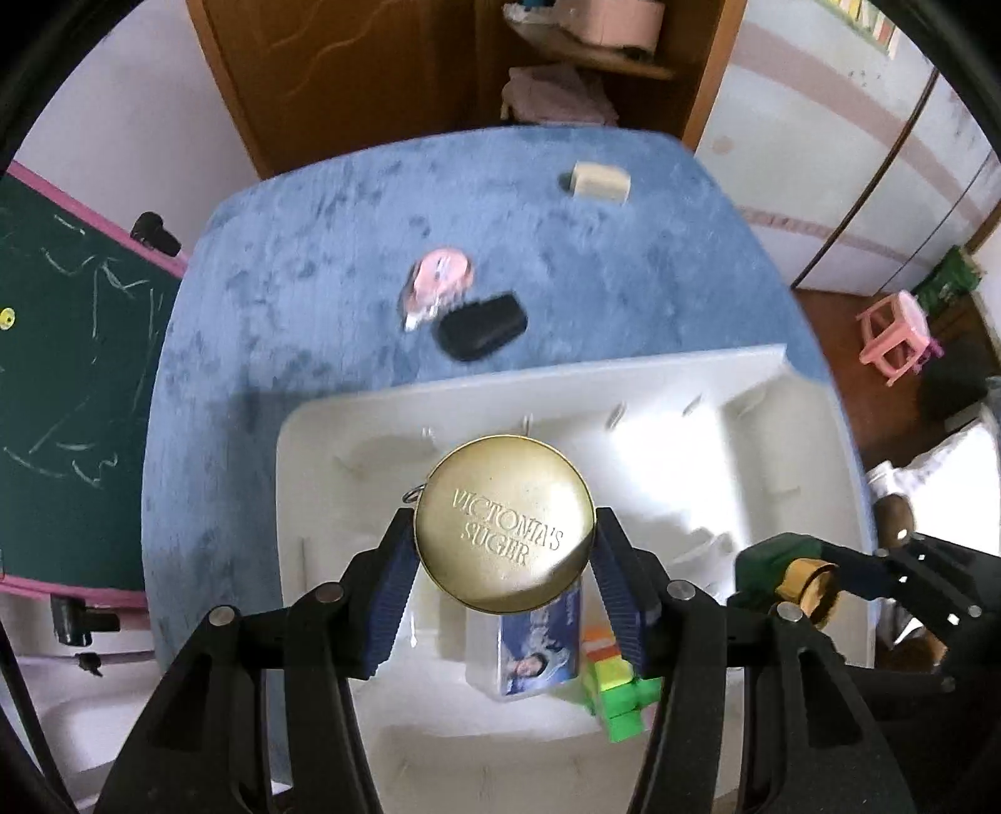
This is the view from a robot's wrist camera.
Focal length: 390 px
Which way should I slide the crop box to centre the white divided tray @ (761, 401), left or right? right
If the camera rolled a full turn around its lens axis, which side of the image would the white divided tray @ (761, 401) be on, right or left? right
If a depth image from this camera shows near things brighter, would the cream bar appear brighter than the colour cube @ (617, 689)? no
